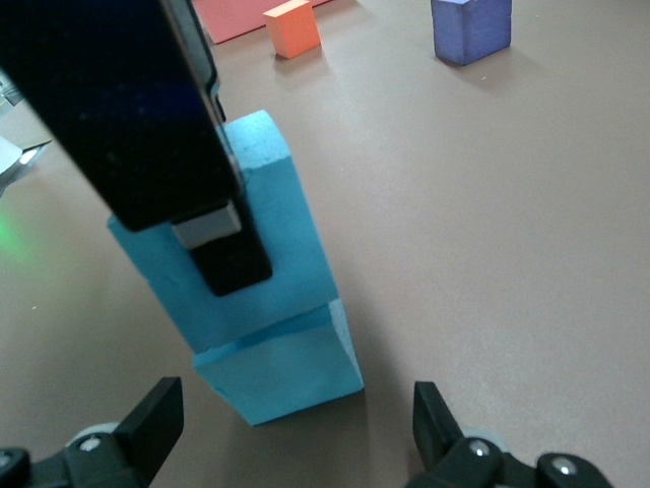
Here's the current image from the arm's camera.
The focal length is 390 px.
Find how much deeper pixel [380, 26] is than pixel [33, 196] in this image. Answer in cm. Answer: 8.1cm.
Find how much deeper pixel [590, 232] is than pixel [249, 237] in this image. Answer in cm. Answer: 10.2cm.
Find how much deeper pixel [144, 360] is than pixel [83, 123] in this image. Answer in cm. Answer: 17.0cm.
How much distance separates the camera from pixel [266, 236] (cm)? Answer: 13.1cm.
